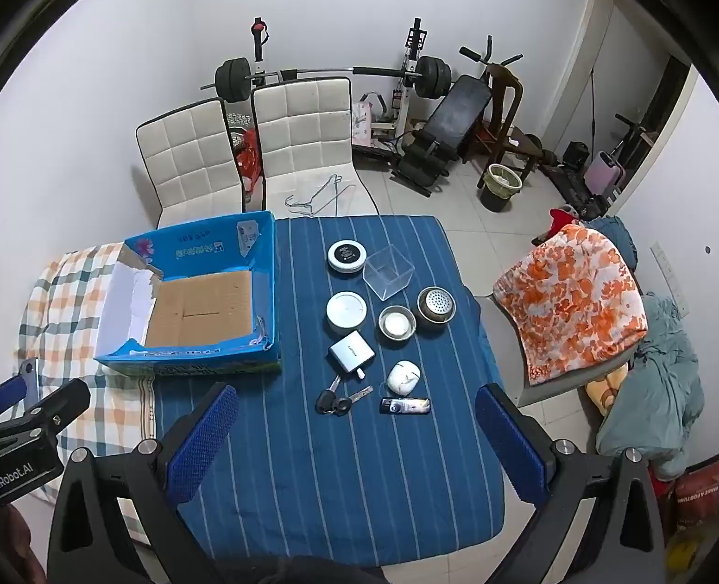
> Is the small dark tube nearer than 660 mm to the camera or not? Write 1 for yes and 0 for no.
1
> Point to a white round tin, then give the depth in millimeters.
<346, 309>, 468 mm
> Based on this photo, what's the distance between pixel <155, 324> and pixel <243, 78>? A rough figure will do.
1681 mm.
> Work out how far pixel <365, 212> is from the black-topped round jar near <346, 256>. A rough figure will do.
558 mm.
> How far is pixel <208, 316> from where the picture was taken? A rough figure will do.
477 mm.
> Give a pixel on a white earbud case, and its distance along the optical axis in millimeters.
<404, 378>, 430 mm
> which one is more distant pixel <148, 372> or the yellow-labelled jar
Not in view.
